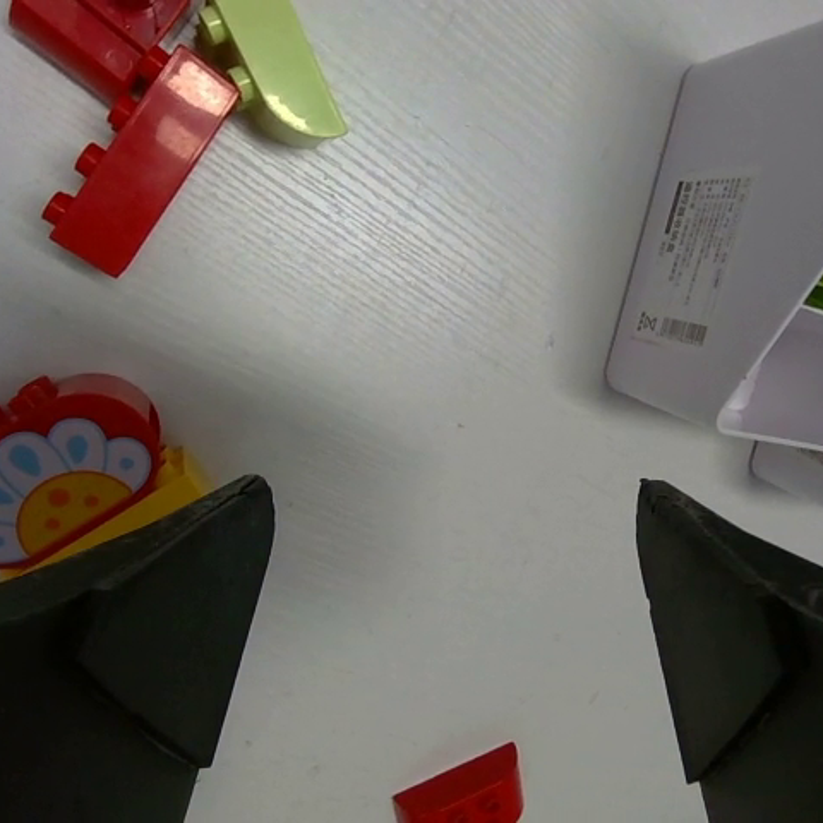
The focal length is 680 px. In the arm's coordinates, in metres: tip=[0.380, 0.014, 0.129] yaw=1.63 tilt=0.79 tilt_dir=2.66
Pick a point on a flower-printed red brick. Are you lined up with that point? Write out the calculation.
Flower-printed red brick: at (43, 480)
Where the gripper would land if lowered vertically: (322, 399)
Gap right in the picture ≈ -0.088 m
Gap up in the picture ≈ -0.010 m
Picture right, in the arm's axes = (cos(yaw), sin(yaw)) = (cos(1.63), sin(1.63)) = (-0.059, 0.998)
Picture up, in the arm's axes = (-sin(yaw), cos(yaw)) = (-0.998, -0.059)
Move = gap right × picture right + gap up × picture up = -0.088 × (-0.059, 0.998) + (-0.010) × (-0.998, -0.059) = (0.015, -0.087) m
Target = tip + move = (0.380, 0.014) + (0.015, -0.087) = (0.395, -0.073) m
Length of the move = √(0.015² + (-0.087)²) = 0.088 m
Lined up (within 0.02 m)? 0.088 ≥ 0.02, so no
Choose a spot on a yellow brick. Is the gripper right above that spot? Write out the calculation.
Yellow brick: at (162, 491)
Where the gripper would land if lowered vertically: (322, 399)
Gap right in the picture ≈ -0.057 m
Gap up in the picture ≈ -0.018 m
Picture right, in the arm's axes = (cos(yaw), sin(yaw)) = (cos(1.63), sin(1.63)) = (-0.059, 0.998)
Picture up, in the arm's axes = (-sin(yaw), cos(yaw)) = (-0.998, -0.059)
Move = gap right × picture right + gap up × picture up = -0.057 × (-0.059, 0.998) + (-0.018) × (-0.998, -0.059) = (0.021, -0.056) m
Target = tip + move = (0.380, 0.014) + (0.021, -0.056) = (0.401, -0.042) m
Length of the move = √(0.021² + (-0.056)²) = 0.060 m
Lined up (within 0.02 m)? 0.060 ≥ 0.02, so no
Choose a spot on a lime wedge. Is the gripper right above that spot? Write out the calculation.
Lime wedge: at (275, 69)
Where the gripper would land if lowered vertically: (322, 399)
Gap right in the picture ≈ -0.016 m
Gap up in the picture ≈ 0.104 m
Picture right, in the arm's axes = (cos(yaw), sin(yaw)) = (cos(1.63), sin(1.63)) = (-0.059, 0.998)
Picture up, in the arm's axes = (-sin(yaw), cos(yaw)) = (-0.998, -0.059)
Move = gap right × picture right + gap up × picture up = -0.016 × (-0.059, 0.998) + 0.104 × (-0.998, -0.059) = (-0.103, -0.022) m
Target = tip + move = (0.380, 0.014) + (-0.103, -0.022) = (0.277, -0.008) m
Length of the move = √((-0.103)² + (-0.022)²) = 0.105 m
Lined up (within 0.02 m)? 0.105 ≥ 0.02, so no
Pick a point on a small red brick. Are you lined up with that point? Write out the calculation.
Small red brick: at (460, 789)
Where the gripper would land if lowered vertically: (322, 399)
Gap right in the picture ≈ 0.052 m
Gap up in the picture ≈ -0.187 m
Picture right, in the arm's axes = (cos(yaw), sin(yaw)) = (cos(1.63), sin(1.63)) = (-0.059, 0.998)
Picture up, in the arm's axes = (-sin(yaw), cos(yaw)) = (-0.998, -0.059)
Move = gap right × picture right + gap up × picture up = 0.052 × (-0.059, 0.998) + (-0.187) × (-0.998, -0.059) = (0.184, 0.063) m
Target = tip + move = (0.380, 0.014) + (0.184, 0.063) = (0.564, 0.077) m
Length of the move = √(0.184² + 0.063²) = 0.194 m
Lined up (within 0.02 m)? 0.194 ≥ 0.02, so no
